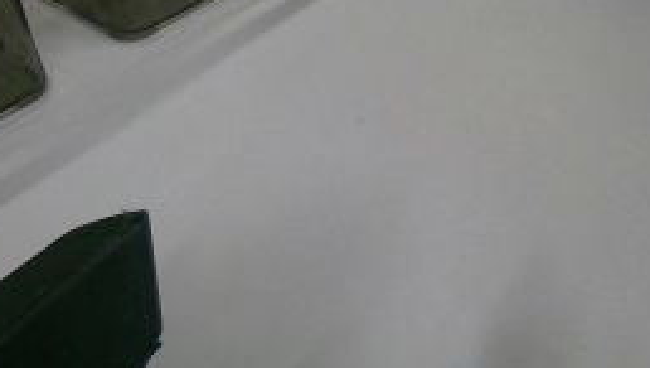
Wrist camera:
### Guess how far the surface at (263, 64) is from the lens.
21.5 centimetres

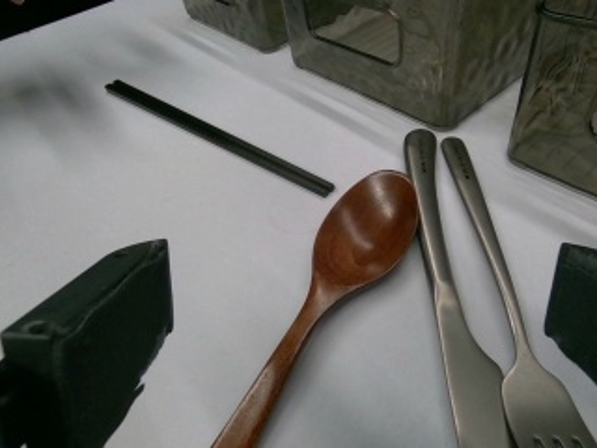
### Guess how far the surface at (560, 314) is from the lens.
7.7 centimetres

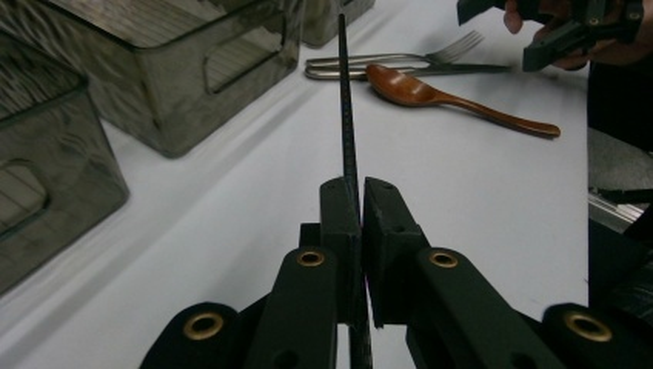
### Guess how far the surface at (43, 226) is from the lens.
15.1 centimetres

